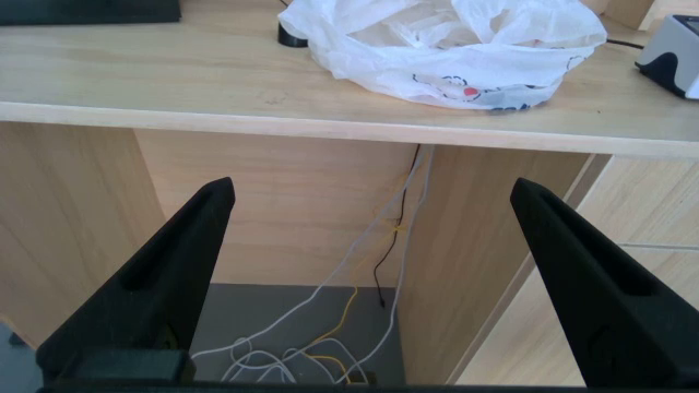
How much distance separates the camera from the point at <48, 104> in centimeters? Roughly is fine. I'd estimate 32 centimeters.
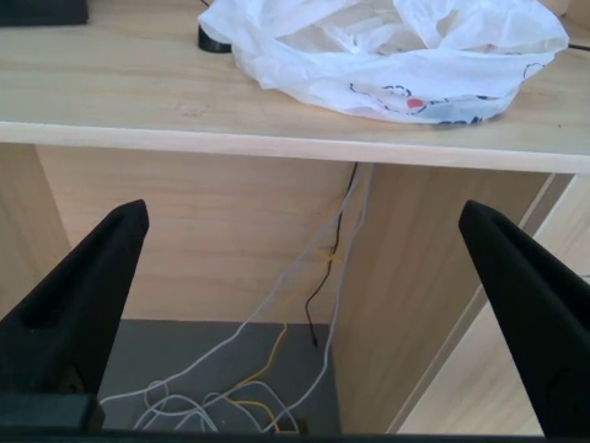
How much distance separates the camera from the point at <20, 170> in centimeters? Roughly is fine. I'd estimate 78 centimeters.
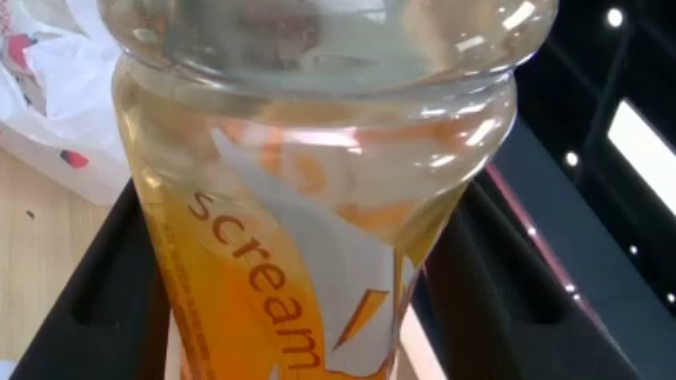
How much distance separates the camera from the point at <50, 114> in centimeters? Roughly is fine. I'd estimate 23 centimeters.
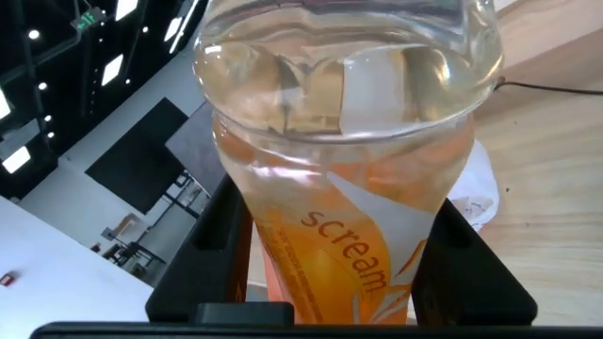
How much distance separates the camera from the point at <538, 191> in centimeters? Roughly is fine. I'd estimate 41 centimeters.
